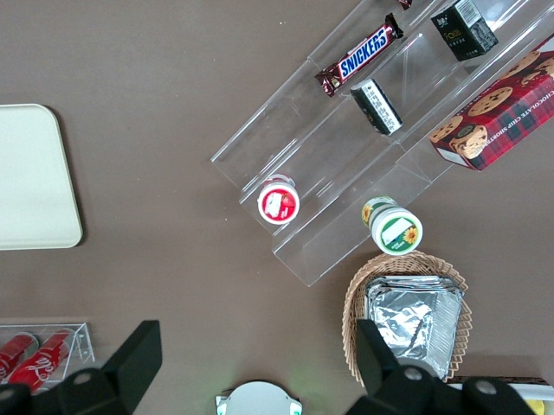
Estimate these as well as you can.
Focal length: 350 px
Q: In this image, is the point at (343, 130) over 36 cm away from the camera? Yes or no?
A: Yes.
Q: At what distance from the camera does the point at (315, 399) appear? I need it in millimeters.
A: About 717 mm.
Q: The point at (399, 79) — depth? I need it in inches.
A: About 21.4 in.
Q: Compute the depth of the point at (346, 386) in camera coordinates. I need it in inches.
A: About 28.0 in.
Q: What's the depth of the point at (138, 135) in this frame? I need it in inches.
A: About 22.3 in.
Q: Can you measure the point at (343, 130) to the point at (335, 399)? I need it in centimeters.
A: About 55.3 cm.
